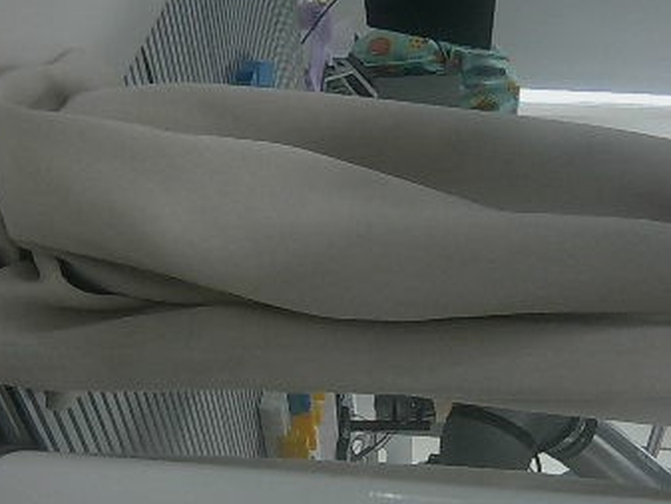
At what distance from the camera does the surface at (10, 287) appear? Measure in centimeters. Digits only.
64.6

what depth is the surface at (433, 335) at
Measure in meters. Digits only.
0.641

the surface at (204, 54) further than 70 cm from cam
yes

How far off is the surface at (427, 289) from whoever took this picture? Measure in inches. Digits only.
24.2

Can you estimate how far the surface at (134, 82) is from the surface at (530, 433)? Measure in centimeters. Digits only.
62.2

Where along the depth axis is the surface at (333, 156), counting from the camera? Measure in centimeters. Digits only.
67.7

